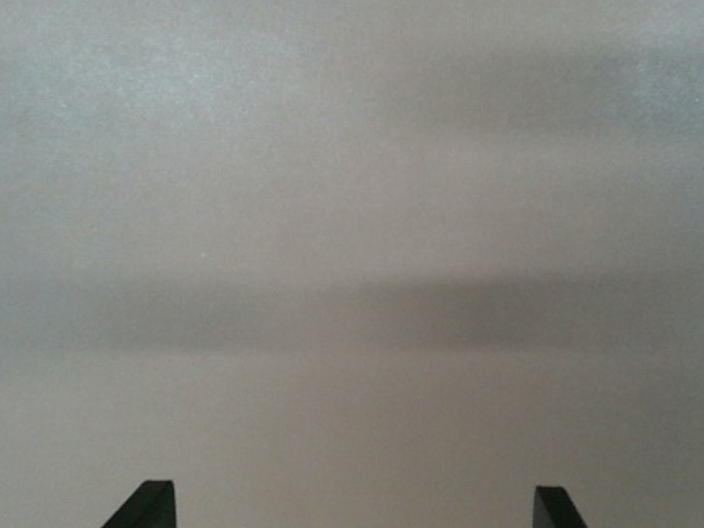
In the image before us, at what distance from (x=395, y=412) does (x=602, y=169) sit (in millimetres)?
147

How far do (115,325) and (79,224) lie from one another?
0.049 m

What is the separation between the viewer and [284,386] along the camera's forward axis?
292 mm

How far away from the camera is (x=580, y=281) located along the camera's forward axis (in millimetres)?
270

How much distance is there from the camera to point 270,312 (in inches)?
11.14

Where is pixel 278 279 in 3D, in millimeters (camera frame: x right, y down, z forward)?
(-33, 7, 279)

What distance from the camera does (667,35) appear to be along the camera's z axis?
241 mm

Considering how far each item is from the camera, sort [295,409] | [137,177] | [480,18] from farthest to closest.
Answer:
[295,409] → [137,177] → [480,18]

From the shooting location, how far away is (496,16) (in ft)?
0.802

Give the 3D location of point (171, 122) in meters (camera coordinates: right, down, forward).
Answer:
(-0.076, -0.059, 0.264)

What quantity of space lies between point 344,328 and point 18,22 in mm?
185

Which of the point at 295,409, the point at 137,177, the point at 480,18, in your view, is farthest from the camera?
the point at 295,409

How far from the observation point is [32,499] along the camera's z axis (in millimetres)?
319

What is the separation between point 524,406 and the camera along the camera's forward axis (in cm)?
28.8

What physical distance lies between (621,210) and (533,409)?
0.338 ft

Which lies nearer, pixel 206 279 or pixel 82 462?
pixel 206 279

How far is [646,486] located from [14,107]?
1.130 ft

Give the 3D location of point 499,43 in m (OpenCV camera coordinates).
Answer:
(0.060, -0.090, 0.247)

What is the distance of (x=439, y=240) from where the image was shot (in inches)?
10.61

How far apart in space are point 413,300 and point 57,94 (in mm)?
175

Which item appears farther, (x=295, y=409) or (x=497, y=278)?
(x=295, y=409)

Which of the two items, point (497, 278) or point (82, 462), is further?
point (82, 462)

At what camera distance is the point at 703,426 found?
0.286 meters
